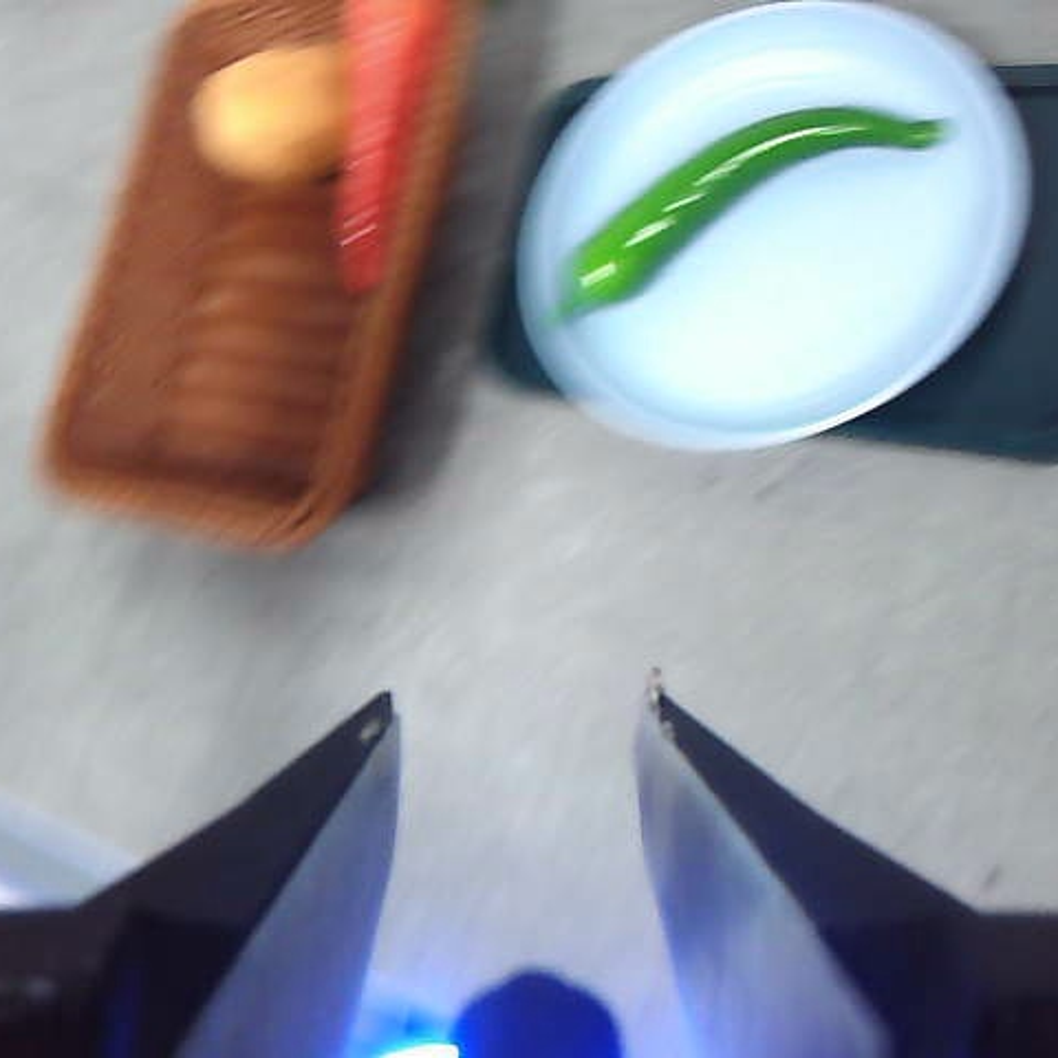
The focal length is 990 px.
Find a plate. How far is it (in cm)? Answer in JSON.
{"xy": [851, 270], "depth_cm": 41.2}
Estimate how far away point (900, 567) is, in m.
0.386
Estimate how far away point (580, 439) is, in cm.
45.6
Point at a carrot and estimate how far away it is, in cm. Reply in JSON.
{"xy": [393, 34], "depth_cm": 45.7}
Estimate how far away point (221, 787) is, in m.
0.499
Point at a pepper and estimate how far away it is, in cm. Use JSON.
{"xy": [613, 265], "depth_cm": 42.9}
